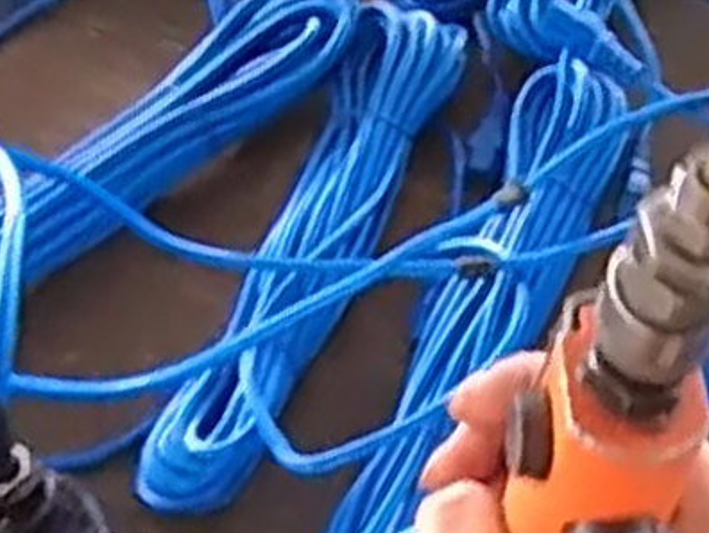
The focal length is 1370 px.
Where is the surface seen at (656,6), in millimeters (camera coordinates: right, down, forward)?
(208, -181, 926)

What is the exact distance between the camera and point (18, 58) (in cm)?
94.5

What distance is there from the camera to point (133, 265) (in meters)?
0.820

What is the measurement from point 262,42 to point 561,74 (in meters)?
0.186

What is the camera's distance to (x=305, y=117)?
0.829 metres

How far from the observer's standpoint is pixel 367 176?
79.7 centimetres

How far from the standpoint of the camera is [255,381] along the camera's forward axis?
0.706m

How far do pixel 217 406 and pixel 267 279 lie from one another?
0.259ft

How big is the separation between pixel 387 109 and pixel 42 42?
273 mm

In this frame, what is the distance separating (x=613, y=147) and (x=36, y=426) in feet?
1.169

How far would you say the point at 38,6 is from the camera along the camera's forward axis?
0.943 m

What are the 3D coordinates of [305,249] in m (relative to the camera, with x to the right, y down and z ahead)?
(-0.026, -0.010, 0.754)

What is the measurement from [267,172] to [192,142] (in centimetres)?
4.7

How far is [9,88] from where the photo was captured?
3.103ft

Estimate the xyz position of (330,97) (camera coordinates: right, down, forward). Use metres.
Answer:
(-0.015, -0.103, 0.834)

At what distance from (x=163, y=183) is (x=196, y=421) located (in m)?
0.176

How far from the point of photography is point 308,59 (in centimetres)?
83.7

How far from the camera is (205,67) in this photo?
0.839m
